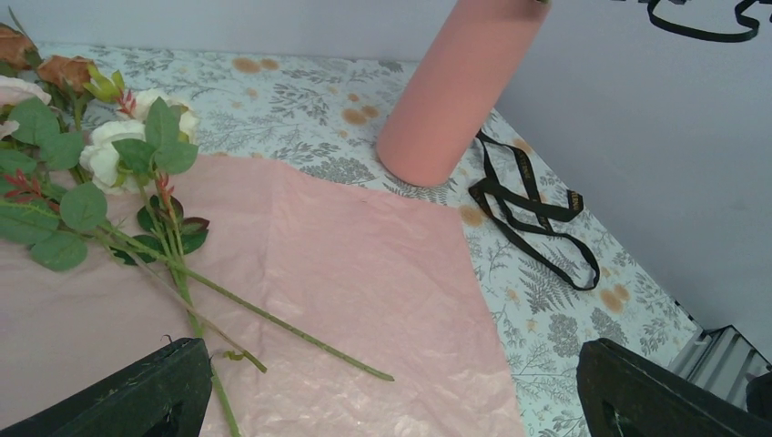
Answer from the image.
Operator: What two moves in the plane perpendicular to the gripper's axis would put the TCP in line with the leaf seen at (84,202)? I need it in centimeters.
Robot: The sideways and vertical offset from the gripper's axis to the leaf seen at (84,202) is 25.7 centimeters to the left and 5.4 centimeters down.
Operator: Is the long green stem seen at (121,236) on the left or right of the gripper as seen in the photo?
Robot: Left.
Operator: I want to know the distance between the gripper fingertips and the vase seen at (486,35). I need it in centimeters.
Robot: 41.0 centimeters away.
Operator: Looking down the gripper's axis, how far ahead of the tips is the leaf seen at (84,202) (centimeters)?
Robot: Around 22.4 centimeters to go.
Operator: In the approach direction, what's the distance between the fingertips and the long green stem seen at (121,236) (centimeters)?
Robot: Approx. 22.8 centimeters.
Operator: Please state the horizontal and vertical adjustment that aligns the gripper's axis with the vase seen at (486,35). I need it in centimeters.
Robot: The sideways and vertical offset from the gripper's axis to the vase seen at (486,35) is 9.8 centimeters to the right and 7.0 centimeters up.
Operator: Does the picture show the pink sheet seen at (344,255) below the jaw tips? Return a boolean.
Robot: False.
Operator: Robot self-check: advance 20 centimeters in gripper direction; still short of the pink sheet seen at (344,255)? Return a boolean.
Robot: True
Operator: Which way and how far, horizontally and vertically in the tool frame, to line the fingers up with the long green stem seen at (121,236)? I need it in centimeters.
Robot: Move 23.8 centimeters to the left and 8.8 centimeters down.
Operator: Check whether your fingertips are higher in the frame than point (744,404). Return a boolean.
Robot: True.
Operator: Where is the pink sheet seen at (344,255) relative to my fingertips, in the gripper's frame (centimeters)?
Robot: In the end effector's frame, the offset from the fingertips to the pink sheet seen at (344,255) is 5.5 centimeters to the left, 15.7 centimeters down and 31.6 centimeters forward.
